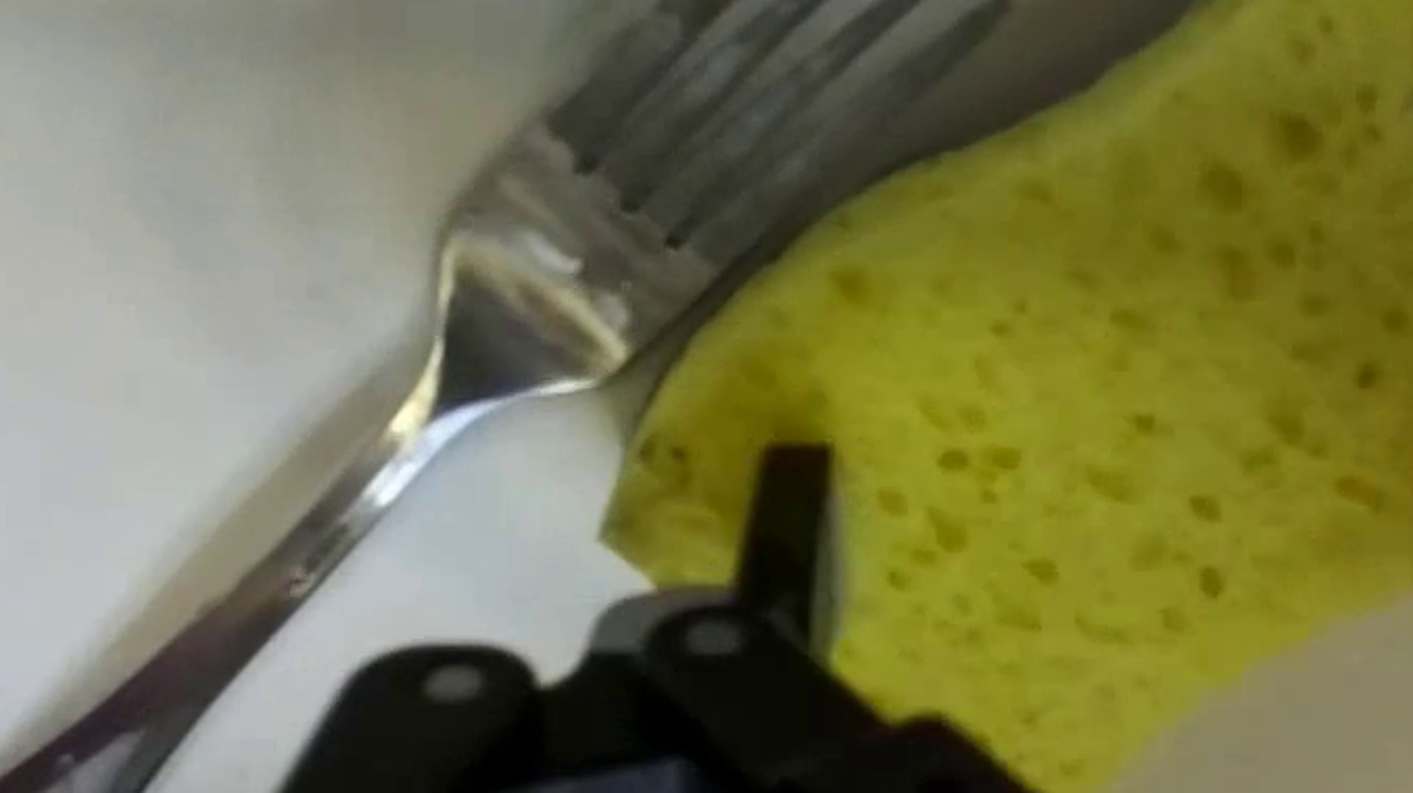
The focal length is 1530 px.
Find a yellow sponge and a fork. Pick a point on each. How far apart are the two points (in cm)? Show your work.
Yellow sponge: at (1209, 293), depth ≈ 15.6 cm
Fork: at (510, 316), depth ≈ 17.2 cm
Offset across the image ≈ 7.5 cm
Depth offset = 17.2 - 15.6 = 1.6 cm
Straight-line distance = √(offset across the image² + depth offset²) = √(7.5² + 1.6²) = 7.7 cm
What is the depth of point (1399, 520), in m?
0.17
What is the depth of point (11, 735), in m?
0.20
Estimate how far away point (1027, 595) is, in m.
0.17
